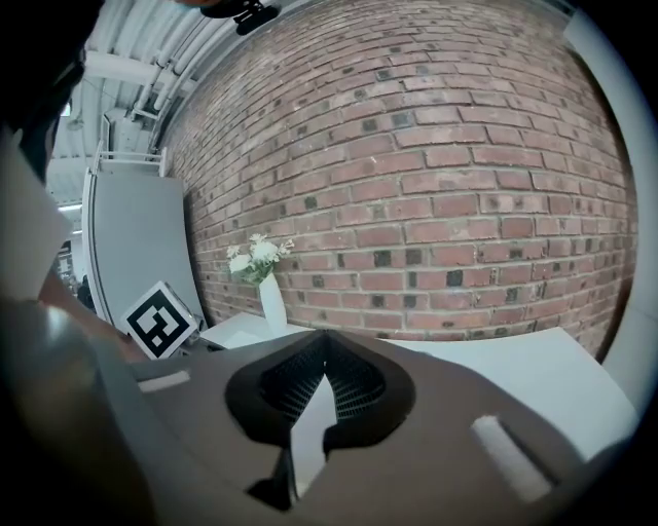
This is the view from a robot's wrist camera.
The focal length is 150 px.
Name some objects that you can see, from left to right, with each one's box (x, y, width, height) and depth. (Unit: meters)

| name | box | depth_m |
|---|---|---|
| white flower bouquet | [227, 234, 67, 51] | 0.411 |
| white vase | [259, 273, 28, 64] | 0.487 |

